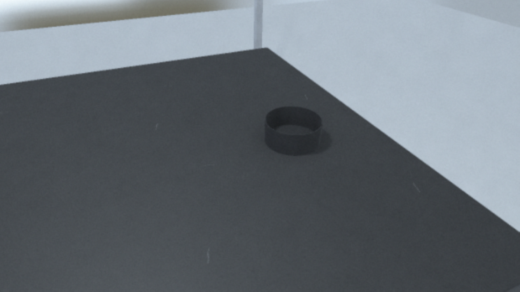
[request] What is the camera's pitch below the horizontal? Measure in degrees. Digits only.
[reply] 34
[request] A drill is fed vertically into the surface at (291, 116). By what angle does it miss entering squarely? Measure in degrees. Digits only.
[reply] 90
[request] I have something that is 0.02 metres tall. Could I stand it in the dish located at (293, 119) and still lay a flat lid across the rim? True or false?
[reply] True.
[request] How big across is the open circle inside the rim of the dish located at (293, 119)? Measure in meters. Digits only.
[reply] 0.11
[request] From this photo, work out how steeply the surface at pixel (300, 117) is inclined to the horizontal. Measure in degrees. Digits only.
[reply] 90
